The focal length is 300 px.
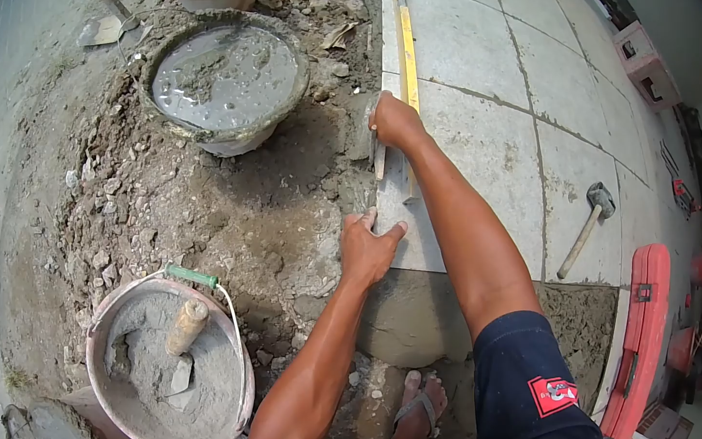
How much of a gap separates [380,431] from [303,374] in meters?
0.383

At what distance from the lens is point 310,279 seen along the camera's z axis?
583 mm

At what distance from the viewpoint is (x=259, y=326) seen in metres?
0.538

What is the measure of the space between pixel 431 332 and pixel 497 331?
0.300m

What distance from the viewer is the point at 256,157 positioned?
1.967 ft

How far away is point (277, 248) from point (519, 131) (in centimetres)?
60.9

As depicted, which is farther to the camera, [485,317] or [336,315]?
[336,315]

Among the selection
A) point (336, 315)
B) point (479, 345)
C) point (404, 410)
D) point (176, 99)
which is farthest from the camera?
point (404, 410)

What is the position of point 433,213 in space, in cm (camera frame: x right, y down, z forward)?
(10.2, -0.8, 35.9)

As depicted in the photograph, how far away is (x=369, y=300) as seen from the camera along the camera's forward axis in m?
0.516

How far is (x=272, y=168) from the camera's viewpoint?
600 mm

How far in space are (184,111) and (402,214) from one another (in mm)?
416

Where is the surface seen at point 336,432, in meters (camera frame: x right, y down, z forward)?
(-0.019, 0.467, 0.533)

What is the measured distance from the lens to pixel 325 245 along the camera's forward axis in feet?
1.931

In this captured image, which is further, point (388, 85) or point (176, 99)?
point (388, 85)

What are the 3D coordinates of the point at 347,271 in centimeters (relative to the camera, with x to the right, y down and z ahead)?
(-0.4, 7.1, 40.4)

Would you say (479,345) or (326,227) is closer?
(479,345)

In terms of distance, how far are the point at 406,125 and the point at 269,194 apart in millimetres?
313

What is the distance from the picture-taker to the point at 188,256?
1.762 ft

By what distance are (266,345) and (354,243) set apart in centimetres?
29.9

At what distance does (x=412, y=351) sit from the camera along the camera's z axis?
51.0 cm

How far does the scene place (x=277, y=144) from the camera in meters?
0.610

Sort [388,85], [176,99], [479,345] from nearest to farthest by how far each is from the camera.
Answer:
[479,345] < [176,99] < [388,85]
